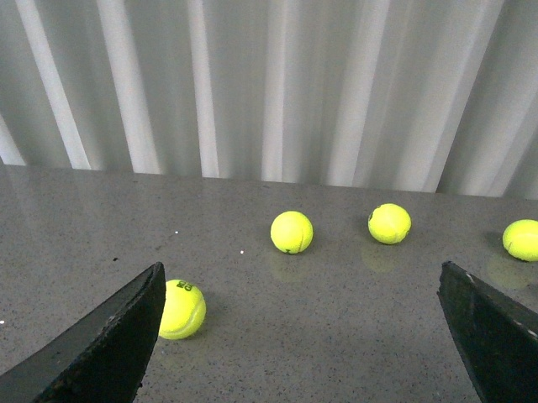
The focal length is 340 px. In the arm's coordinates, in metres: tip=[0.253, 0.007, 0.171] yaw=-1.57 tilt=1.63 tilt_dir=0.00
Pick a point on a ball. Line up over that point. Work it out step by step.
Ball: at (183, 314)
Going straight down, the gripper lands: below the picture
Offset right in the picture ≈ -0.094 m
Offset up in the picture ≈ 0.193 m
Picture right, in the arm's axes = (cos(yaw), sin(yaw)) = (cos(-1.57), sin(-1.57)) = (0.001, -1.000)
Picture up, in the arm's axes = (-sin(yaw), cos(yaw)) = (1.000, 0.001)
Move = offset right × picture right + offset up × picture up = -0.094 × (0.001, -1.000) + 0.193 × (1.000, 0.001) = (0.193, 0.094) m
Target = tip + move = (0.253, 0.007) + (0.193, 0.094) = (0.446, 0.101) m
Distance to move = √(0.193² + 0.094²) = 0.215 m
Lined up before moving (within 0.02 m)? 0.215 ≥ 0.02, so no
